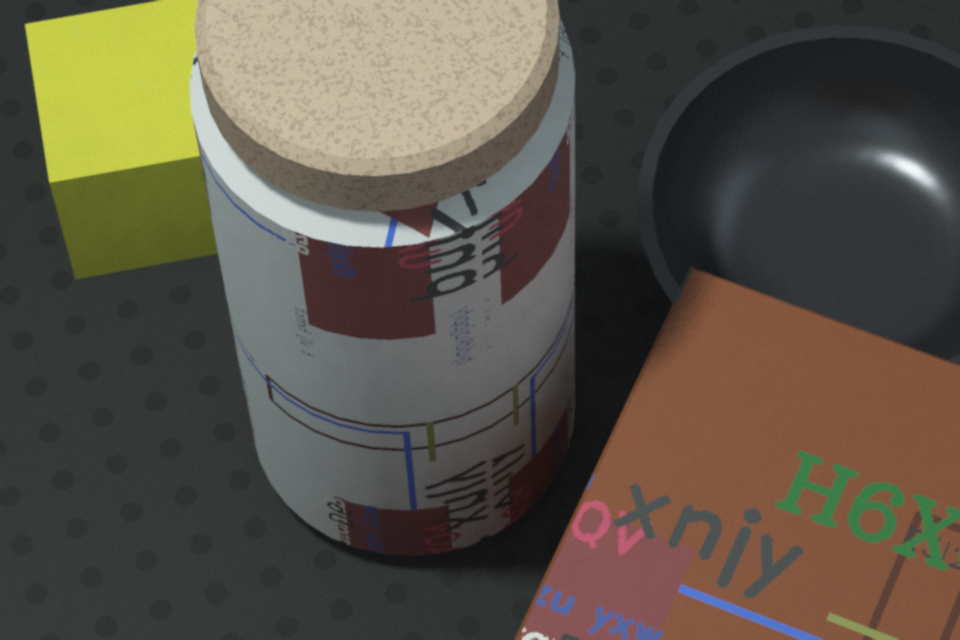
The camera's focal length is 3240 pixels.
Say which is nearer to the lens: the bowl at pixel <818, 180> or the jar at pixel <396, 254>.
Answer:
the jar
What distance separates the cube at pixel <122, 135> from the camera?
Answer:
around 64.5 centimeters
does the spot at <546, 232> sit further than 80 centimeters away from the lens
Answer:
no
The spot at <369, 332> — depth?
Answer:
around 55.6 centimeters
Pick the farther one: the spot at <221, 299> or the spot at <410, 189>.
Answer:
the spot at <221, 299>
